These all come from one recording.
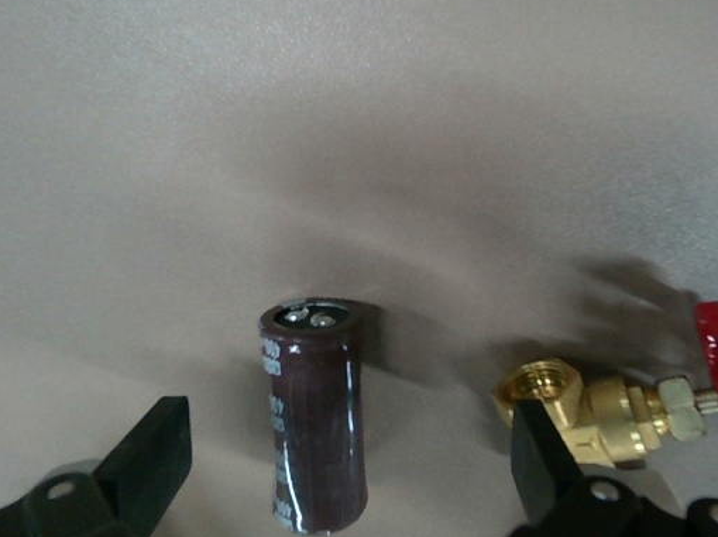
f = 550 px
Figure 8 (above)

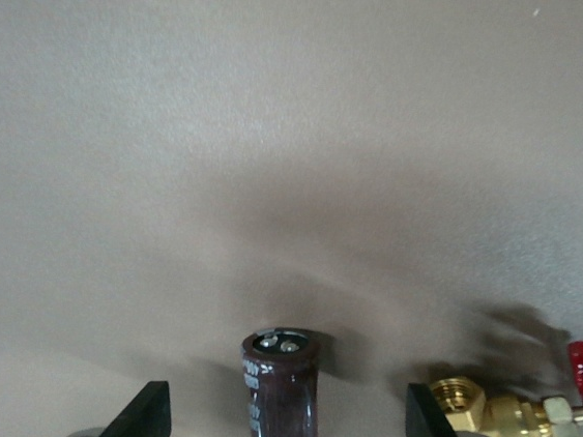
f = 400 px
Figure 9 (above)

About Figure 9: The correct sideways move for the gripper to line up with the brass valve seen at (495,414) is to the right.
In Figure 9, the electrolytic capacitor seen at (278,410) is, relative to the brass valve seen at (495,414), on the left.
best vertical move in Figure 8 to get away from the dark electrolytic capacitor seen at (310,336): down
